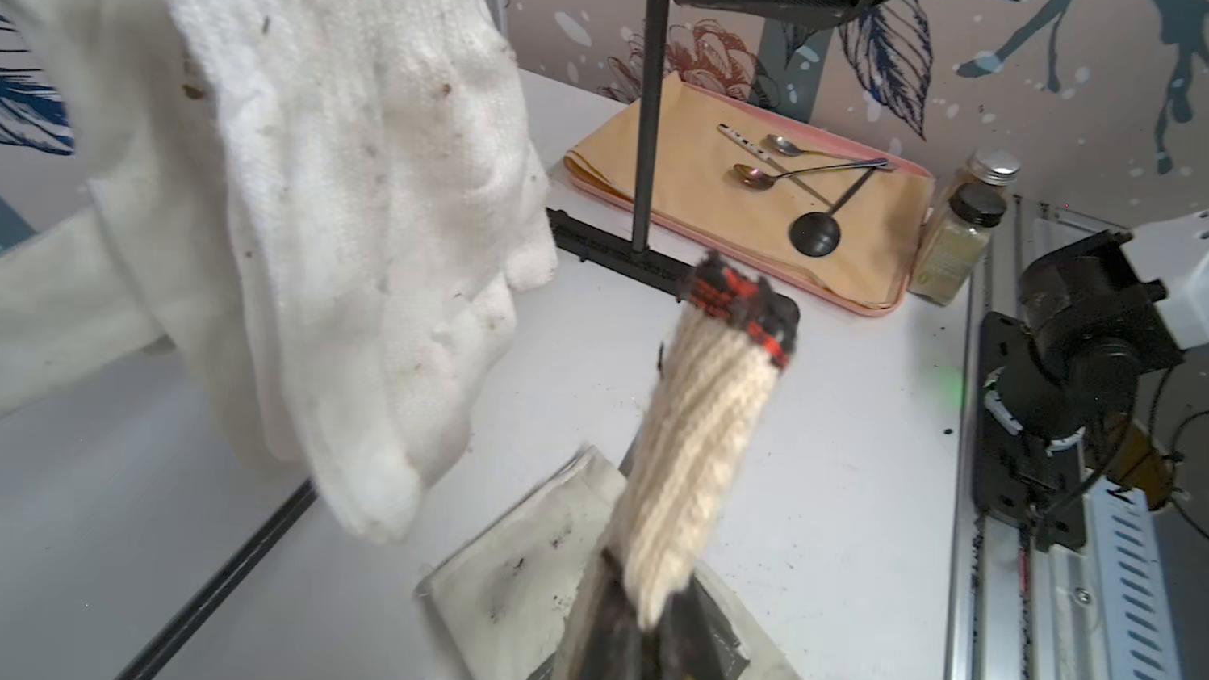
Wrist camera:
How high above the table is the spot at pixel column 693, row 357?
31.2 centimeters

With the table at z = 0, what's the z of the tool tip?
27.5 centimeters

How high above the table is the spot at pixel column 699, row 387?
31.1 centimeters

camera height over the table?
37.8 centimeters

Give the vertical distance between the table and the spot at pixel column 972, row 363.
0.0 centimeters

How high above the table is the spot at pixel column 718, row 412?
31.1 centimeters

